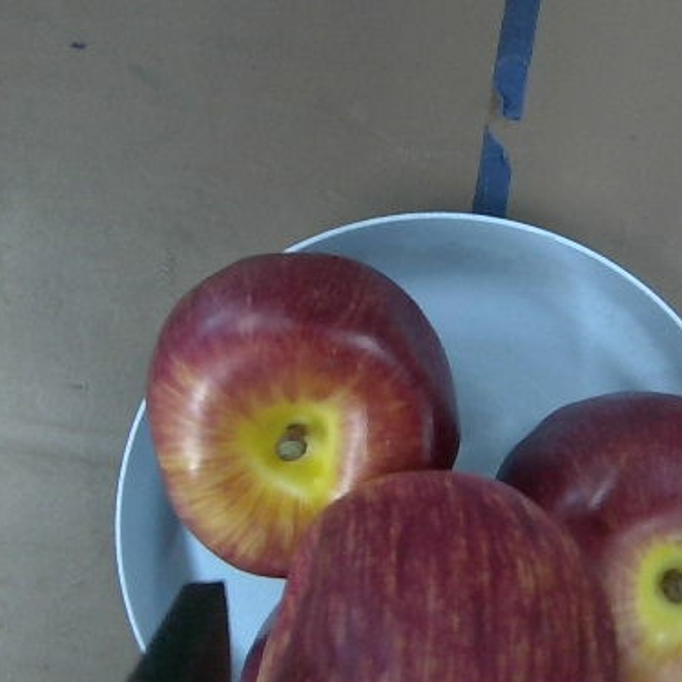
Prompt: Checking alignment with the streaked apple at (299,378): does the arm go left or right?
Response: Left.

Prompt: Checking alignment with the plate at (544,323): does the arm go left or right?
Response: Right.

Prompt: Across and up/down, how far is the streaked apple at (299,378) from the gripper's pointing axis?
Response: 3.8 centimeters left, 3.8 centimeters up.

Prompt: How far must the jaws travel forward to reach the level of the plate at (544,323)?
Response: 8.4 centimeters.

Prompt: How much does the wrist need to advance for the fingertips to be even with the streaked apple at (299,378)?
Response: 2.3 centimeters.

